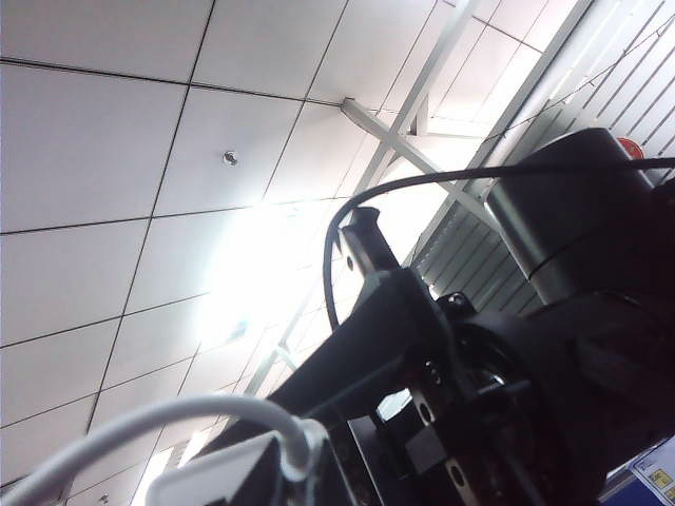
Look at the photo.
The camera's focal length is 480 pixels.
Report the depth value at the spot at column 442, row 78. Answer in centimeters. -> Around 243.1 centimeters.
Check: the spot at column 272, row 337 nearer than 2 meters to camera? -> no
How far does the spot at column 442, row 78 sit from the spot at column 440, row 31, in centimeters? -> They're about 24.0 centimeters apart.
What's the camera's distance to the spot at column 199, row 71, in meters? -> It's 1.550 meters away.
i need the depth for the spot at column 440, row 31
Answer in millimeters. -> That's 2255 millimeters.
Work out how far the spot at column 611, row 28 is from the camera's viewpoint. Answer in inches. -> Estimated at 60.7 inches.
